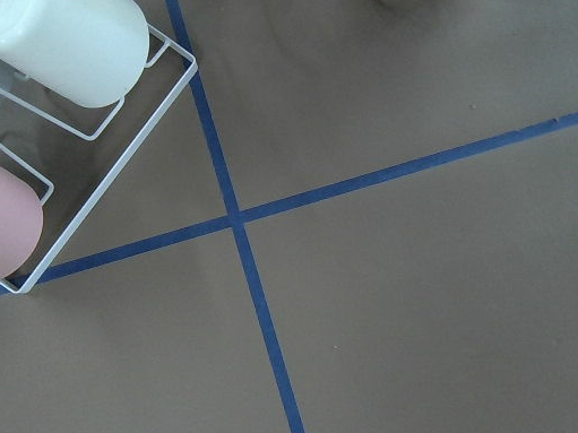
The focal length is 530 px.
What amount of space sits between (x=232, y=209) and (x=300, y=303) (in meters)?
0.09

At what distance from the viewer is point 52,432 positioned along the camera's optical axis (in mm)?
381

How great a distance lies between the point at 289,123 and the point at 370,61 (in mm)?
83

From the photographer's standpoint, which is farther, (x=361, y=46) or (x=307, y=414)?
(x=361, y=46)

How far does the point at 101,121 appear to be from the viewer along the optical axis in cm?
41.4

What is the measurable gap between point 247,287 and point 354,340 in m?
0.09

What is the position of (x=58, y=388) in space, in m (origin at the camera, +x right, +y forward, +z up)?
(-0.173, 0.386, -0.129)

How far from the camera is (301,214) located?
0.41 m

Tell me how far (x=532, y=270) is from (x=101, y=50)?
342 mm

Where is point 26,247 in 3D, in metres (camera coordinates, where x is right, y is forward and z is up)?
(-0.167, 0.328, -0.019)

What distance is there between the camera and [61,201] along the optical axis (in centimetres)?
40.5

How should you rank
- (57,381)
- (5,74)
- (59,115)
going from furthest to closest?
1. (59,115)
2. (57,381)
3. (5,74)

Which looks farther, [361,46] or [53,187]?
[361,46]

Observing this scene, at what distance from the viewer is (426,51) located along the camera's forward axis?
1.418ft

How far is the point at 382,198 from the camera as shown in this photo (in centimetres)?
41.4

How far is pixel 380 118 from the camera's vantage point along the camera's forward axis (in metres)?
0.42

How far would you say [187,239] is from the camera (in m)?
0.41

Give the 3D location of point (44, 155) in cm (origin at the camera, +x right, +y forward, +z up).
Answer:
(-19.3, 40.9, 4.8)

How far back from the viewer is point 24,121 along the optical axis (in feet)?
1.35

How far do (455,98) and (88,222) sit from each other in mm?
305

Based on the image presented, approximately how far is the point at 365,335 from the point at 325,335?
0.101 feet

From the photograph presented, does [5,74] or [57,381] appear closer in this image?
[5,74]

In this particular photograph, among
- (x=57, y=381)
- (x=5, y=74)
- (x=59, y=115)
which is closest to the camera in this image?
(x=5, y=74)
